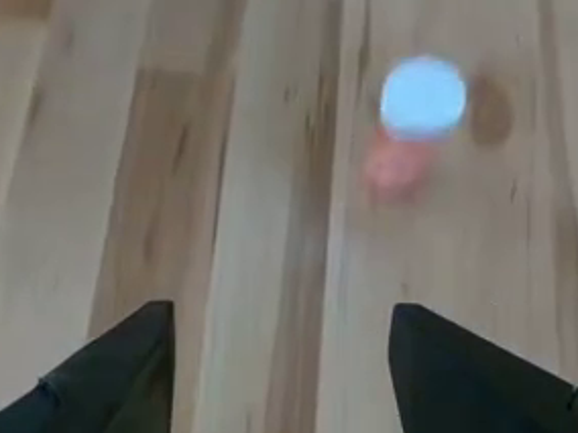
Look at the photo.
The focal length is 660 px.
What's the camera's distance to the point at x=247, y=84?
[A] 284 mm
[B] 143 mm
[C] 565 mm
A

Which has the larger distance to the camera, the point at x=568, y=310 or the point at x=505, y=395?
[A] the point at x=505, y=395
[B] the point at x=568, y=310
B

Is distance camera to the point at x=135, y=326 smaller than 50 mm?
[A] No
[B] Yes
A

The point at x=340, y=255 is how far from the camera?
[A] 541 mm
[B] 261 mm
B

How far back from the lens is the point at x=151, y=273?
[A] 75 mm
[B] 253 mm
[C] 138 mm
[D] 41 mm
B

Looking at this photo, what's the depth of the point at x=202, y=387?
[A] 398 mm
[B] 240 mm
[C] 145 mm
B

